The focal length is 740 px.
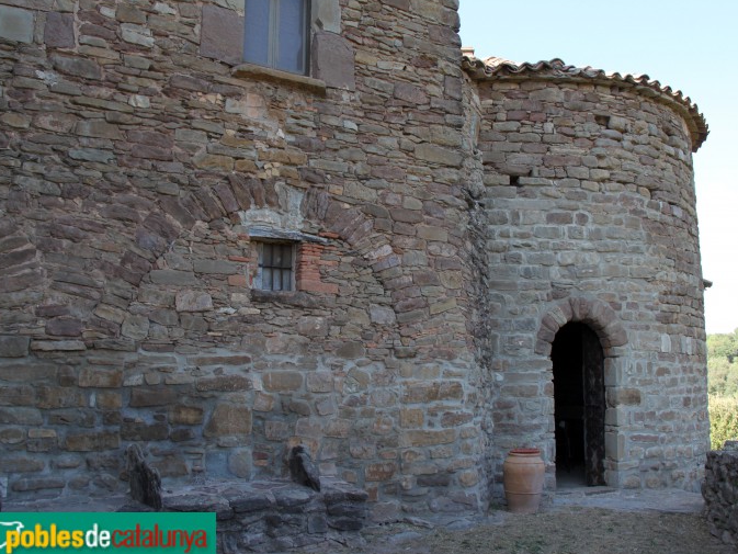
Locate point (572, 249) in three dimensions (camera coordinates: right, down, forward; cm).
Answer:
(250, -34, 899)

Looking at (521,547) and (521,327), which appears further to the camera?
(521,327)

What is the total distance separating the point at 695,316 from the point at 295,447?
20.8 feet

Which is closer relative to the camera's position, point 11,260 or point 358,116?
point 11,260

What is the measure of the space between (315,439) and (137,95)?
10.5 ft

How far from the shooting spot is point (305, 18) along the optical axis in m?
7.02

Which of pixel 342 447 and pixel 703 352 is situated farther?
pixel 703 352

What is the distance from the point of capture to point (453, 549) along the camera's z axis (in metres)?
5.75

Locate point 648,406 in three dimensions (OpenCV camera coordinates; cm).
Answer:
(347, 160, 903)

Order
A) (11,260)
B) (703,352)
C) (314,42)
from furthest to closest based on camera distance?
(703,352)
(314,42)
(11,260)

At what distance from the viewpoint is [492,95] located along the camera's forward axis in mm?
9063

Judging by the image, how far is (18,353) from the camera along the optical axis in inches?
215

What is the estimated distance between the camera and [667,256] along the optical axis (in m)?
9.50

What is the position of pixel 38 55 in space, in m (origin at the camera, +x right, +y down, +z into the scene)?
(-2.54, -1.70, 5.79)

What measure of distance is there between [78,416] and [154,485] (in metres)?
0.88

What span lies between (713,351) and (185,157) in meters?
50.2

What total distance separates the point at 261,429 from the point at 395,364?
4.48ft

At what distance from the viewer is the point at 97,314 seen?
572 cm

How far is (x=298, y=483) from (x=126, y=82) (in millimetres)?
3523

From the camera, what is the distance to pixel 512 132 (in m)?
9.07

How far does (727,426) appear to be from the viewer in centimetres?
1783

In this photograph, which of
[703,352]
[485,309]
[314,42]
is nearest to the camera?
[314,42]

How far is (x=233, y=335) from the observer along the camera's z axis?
20.2ft
